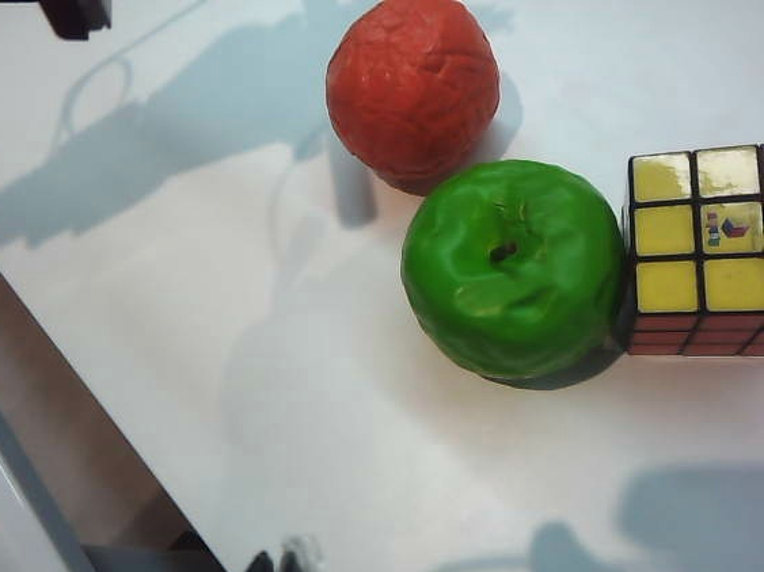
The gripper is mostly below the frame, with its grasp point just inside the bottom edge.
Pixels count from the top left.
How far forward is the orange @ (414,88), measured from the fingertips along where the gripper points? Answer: About 18.8 centimeters
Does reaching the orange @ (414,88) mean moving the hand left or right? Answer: Right
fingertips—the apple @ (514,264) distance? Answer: About 13.8 centimeters
